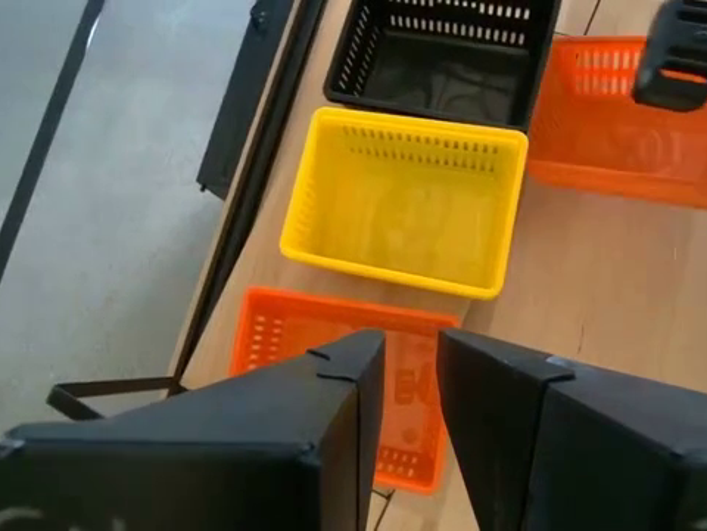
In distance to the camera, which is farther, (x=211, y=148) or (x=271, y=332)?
(x=211, y=148)

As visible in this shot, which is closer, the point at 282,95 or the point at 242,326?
the point at 242,326

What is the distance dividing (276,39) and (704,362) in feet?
2.885

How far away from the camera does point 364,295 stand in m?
0.399

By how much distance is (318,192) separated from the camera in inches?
15.32

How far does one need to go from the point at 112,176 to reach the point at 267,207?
129.3 cm

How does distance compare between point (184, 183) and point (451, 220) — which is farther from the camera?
point (184, 183)

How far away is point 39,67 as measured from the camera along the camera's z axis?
1678mm

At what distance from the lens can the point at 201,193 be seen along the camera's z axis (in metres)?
1.421

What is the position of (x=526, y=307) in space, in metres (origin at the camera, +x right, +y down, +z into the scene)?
(0.149, 0.036, 0.405)

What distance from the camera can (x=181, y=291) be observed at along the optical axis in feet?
4.471

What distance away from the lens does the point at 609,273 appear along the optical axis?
39.6 cm

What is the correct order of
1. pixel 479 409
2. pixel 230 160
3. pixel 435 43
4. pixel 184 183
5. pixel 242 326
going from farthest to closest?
pixel 184 183
pixel 230 160
pixel 435 43
pixel 242 326
pixel 479 409

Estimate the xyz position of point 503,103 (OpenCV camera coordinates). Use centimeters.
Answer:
(13.7, -14.8, 43.3)

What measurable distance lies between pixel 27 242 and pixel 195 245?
0.592m

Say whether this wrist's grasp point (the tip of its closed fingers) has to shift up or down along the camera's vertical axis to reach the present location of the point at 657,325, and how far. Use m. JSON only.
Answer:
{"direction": "down", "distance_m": 0.029}

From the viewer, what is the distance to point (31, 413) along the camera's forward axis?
1386 mm

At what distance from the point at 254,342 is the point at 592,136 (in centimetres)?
33.3

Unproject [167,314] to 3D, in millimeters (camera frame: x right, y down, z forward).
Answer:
(-524, 139, 1357)

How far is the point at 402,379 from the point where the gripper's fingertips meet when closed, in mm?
271

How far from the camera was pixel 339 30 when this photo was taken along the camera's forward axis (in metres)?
0.484

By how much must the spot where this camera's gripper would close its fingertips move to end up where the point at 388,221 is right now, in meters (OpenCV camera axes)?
(0.015, -0.056, 0.282)

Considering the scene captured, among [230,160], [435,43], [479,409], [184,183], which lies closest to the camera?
[479,409]

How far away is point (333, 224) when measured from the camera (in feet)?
1.303

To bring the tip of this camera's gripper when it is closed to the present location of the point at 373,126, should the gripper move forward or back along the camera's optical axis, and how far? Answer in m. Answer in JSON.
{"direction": "forward", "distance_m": 0.255}

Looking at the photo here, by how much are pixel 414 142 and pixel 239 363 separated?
0.696 ft

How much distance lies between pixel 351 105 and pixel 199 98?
4.137ft
